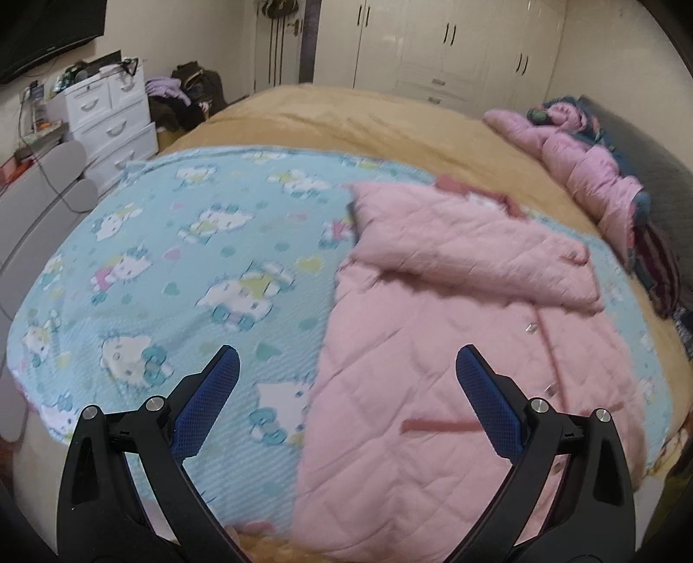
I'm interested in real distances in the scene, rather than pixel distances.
Query: How far from pixel (267, 389) is pixel (251, 259)?
Result: About 6.6 in.
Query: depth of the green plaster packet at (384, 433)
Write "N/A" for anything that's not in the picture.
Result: N/A
Query: Is a blue cartoon-print blanket visible? (Y/N)
Result: Y
Query: How far into the scene is pixel (386, 106), counting from the camera?
Result: Its depth is about 42.5 in.
